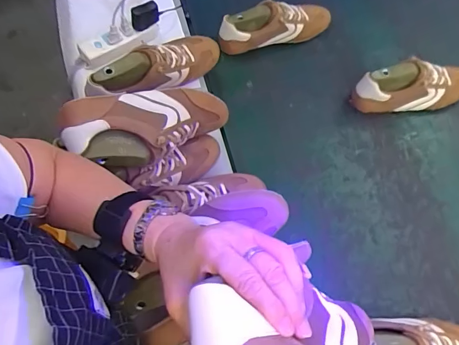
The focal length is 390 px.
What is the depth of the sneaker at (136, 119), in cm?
60.4
